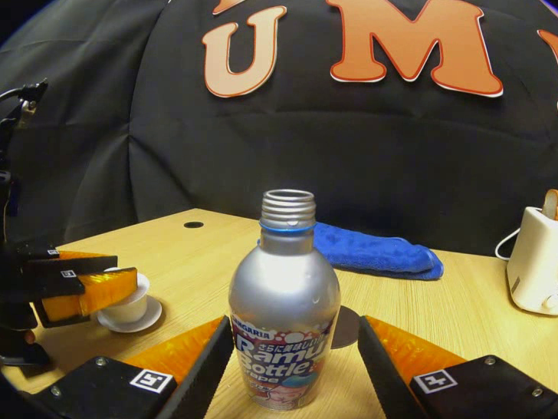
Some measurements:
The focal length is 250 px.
Looking at the spot at pixel (298, 137) and the bottle at (283, 302), the one further back is the spot at pixel (298, 137).
Looking at the spot at pixel (279, 80) and the spot at pixel (267, 345), the one further back is the spot at pixel (279, 80).
Looking at the spot at pixel (195, 131) and the spot at pixel (177, 279), the one further back is the spot at pixel (195, 131).
Looking through the camera, the spot at pixel (493, 255) is about 36.6 cm away.
Relative to the camera, the spot at pixel (411, 206) sits at a depth of 42.5 cm.
Between the bottle at (283, 302) and the spot at pixel (298, 137), the distance is 46.0 cm.
